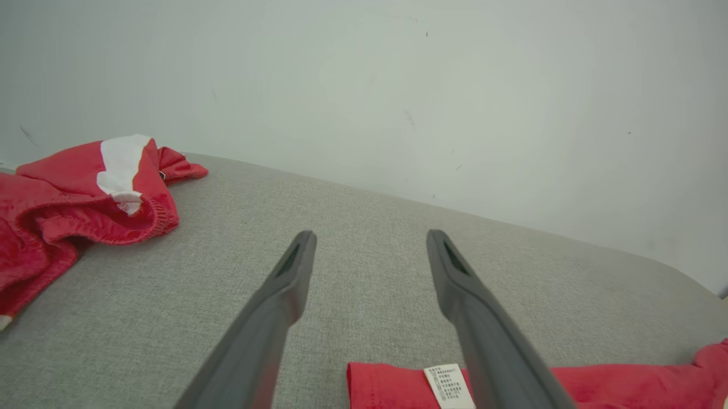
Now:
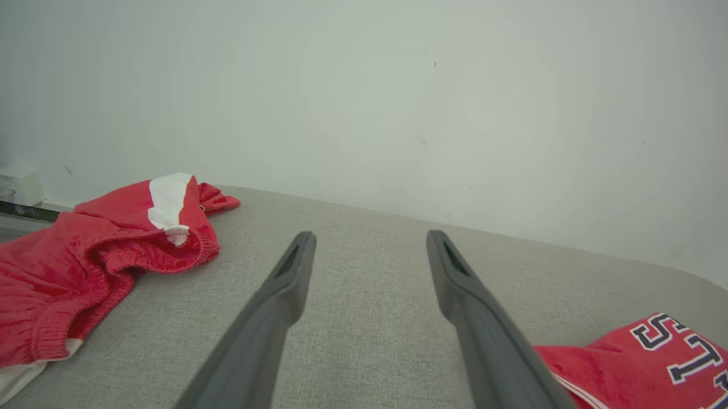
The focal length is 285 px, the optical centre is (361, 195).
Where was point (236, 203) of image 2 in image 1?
[203, 172]
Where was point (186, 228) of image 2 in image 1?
[138, 195]
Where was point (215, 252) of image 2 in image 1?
[173, 223]
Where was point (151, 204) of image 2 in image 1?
[102, 168]
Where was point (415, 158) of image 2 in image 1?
[401, 136]
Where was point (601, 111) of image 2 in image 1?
[591, 97]
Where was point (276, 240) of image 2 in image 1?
[246, 213]
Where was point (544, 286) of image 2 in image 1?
[524, 270]
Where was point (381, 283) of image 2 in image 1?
[357, 262]
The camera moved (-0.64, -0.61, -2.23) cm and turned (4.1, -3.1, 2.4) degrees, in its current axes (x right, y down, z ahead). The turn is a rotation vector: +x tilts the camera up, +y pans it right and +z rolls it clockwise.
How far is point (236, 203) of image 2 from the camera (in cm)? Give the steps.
Match in image 1: (203, 172)
Lens distortion: small
Without the rotation = (203, 172) rotated by (-4.1, 3.1, -2.4) degrees = (223, 199)
Shift in x = 223 - 236 = -13 px
Pixels from centre = 223 - 361 = -138 px
Depth = (focal length * move right - pixels from centre * move ahead) / shift = (285 * (-0.64) - (-138) * (-2.23)) / (-13) = (-182.4 - 307.74) / (-13) = -490.14 / (-13) = 37.7 cm
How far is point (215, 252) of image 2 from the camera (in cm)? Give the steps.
Match in image 1: (173, 223)
Lens distortion: small
Without the rotation = (173, 223) rotated by (-4.1, 3.1, -2.4) degrees = (194, 250)
Shift in x = 194 - 215 = -21 px
Pixels from centre = 194 - 361 = -167 px
Depth = (focal length * move right - pixels from centre * move ahead) / shift = (285 * (-0.64) - (-167) * (-2.23)) / (-21) = (-182.4 - 372.41) / (-21) = -554.81 / (-21) = 26.4 cm
